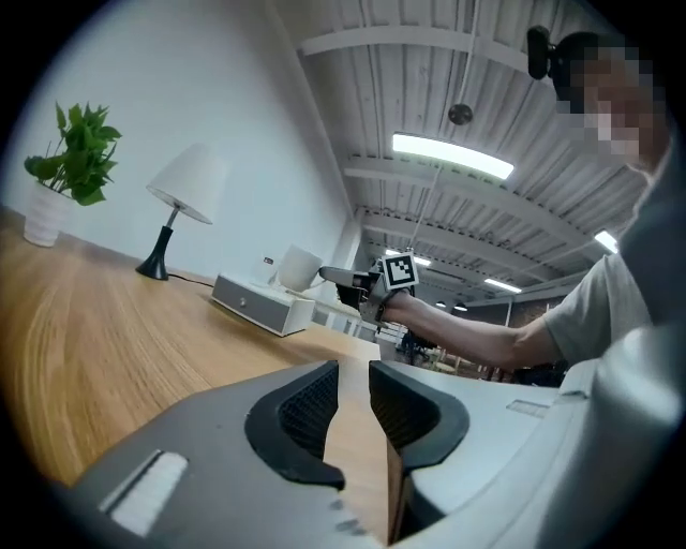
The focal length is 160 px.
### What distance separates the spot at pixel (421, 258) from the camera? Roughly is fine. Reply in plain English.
Roughly 3928 millimeters from the viewpoint.

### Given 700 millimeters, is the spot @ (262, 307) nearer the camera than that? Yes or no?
yes

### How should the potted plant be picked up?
By its pot, keeping it upright

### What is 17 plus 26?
43

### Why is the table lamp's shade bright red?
The lamp's shade isn't red; it's white.

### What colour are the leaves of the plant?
Green

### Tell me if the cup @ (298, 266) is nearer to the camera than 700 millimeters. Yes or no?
yes

